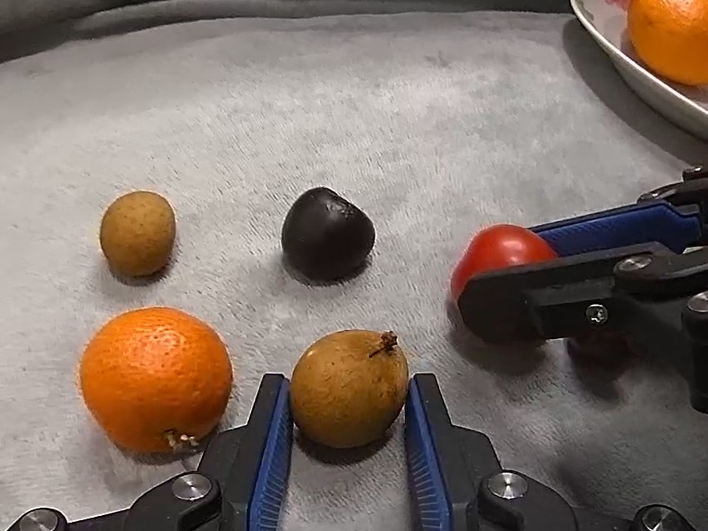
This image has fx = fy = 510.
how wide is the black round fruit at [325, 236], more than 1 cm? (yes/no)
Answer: Yes
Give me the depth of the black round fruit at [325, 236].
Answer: 14.6 cm
